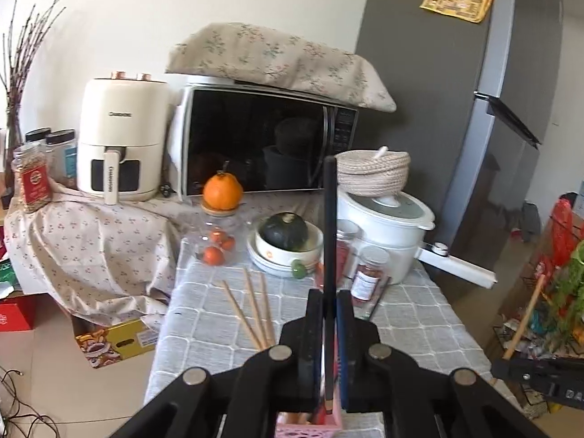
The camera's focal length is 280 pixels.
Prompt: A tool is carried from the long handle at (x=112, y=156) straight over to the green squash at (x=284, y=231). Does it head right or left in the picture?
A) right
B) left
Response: A

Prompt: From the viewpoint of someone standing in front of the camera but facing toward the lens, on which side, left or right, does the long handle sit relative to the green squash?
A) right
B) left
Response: A

